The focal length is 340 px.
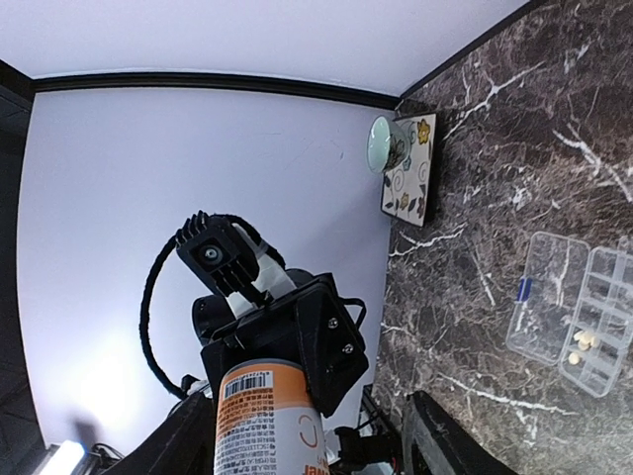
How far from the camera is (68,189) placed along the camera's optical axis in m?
0.671

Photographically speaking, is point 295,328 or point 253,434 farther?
point 295,328

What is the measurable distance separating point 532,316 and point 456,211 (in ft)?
0.722

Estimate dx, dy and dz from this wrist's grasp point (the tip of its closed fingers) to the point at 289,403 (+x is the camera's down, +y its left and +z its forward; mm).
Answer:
(22, 8, 46)

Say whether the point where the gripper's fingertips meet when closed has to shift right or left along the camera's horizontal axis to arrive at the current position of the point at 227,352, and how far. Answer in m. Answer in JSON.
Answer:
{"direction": "left", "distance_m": 0.053}

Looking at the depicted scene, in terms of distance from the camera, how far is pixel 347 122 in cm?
78.4

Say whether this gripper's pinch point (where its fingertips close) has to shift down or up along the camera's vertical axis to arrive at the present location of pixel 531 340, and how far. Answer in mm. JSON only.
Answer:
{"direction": "down", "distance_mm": 65}

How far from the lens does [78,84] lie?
63.9 centimetres

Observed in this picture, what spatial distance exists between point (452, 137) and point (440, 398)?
16.88 inches

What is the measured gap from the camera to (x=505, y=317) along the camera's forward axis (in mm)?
367

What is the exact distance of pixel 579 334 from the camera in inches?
9.88

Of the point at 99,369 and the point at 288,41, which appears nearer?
the point at 288,41

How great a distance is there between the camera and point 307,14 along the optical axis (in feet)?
1.510

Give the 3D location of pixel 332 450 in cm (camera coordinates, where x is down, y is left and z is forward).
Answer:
(39.3, -4.8, 54.3)

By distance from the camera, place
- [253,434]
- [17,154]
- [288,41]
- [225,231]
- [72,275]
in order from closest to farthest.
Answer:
[253,434], [225,231], [288,41], [72,275], [17,154]

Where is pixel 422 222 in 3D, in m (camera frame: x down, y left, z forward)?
(-0.028, -0.204, 0.573)

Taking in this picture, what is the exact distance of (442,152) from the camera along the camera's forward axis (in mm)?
542

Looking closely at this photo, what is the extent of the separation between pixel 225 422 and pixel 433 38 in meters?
0.598

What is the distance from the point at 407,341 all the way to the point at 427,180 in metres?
0.309

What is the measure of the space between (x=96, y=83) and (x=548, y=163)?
0.897m

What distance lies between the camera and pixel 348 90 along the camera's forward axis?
0.759 meters

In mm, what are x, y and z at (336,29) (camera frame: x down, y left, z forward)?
(-356, -51, 501)

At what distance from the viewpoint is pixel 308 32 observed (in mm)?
517

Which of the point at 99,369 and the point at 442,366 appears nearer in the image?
the point at 442,366

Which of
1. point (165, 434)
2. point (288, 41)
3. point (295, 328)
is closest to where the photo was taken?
point (165, 434)

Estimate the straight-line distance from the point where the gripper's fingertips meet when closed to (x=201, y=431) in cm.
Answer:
3.3

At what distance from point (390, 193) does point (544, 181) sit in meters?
0.424
